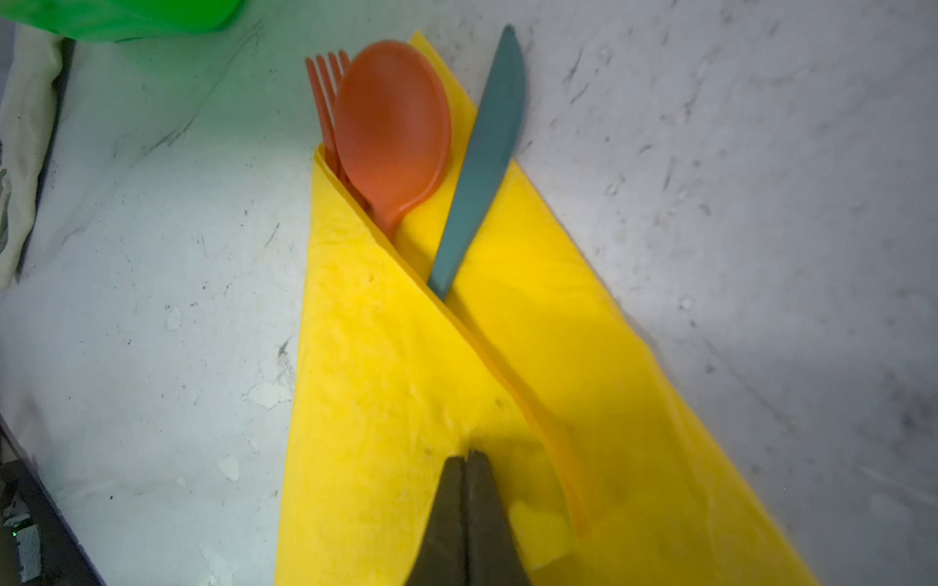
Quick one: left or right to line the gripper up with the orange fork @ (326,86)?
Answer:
left
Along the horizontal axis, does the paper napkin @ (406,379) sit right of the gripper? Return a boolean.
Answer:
False
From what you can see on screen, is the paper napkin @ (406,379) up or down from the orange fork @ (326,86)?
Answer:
down
